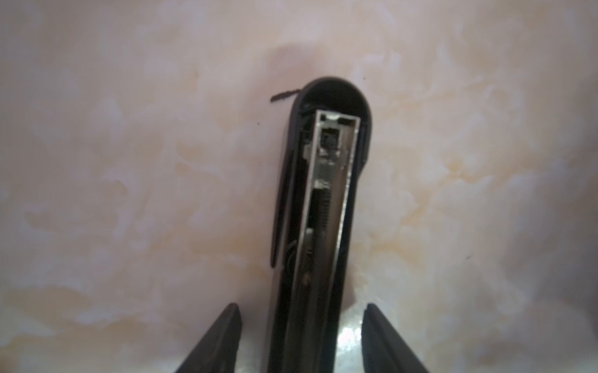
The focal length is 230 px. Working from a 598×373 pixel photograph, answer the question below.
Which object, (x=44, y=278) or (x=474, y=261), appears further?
(x=474, y=261)

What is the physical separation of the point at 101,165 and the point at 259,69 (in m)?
0.071

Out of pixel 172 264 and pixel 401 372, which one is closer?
pixel 401 372

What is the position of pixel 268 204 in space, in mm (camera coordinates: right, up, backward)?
(-13, -7, -98)

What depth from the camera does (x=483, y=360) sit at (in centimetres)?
11.5

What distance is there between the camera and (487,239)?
11.2 centimetres

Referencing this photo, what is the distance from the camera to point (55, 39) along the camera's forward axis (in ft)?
0.280

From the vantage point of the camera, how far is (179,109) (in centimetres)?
9.2

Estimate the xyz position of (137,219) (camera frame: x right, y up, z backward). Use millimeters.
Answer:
(-64, -12, -92)

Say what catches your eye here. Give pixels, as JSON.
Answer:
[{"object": "opened stapler", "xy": [327, 194]}]

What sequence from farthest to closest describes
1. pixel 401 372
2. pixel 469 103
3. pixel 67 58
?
pixel 469 103, pixel 67 58, pixel 401 372

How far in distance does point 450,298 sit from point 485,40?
4.53 inches

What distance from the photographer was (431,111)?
105mm

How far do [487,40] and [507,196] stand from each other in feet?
0.229

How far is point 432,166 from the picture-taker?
106 millimetres

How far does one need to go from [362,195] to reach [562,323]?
12.8cm

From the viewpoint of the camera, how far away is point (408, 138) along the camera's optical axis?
10.4 cm

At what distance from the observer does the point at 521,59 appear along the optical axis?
0.109m
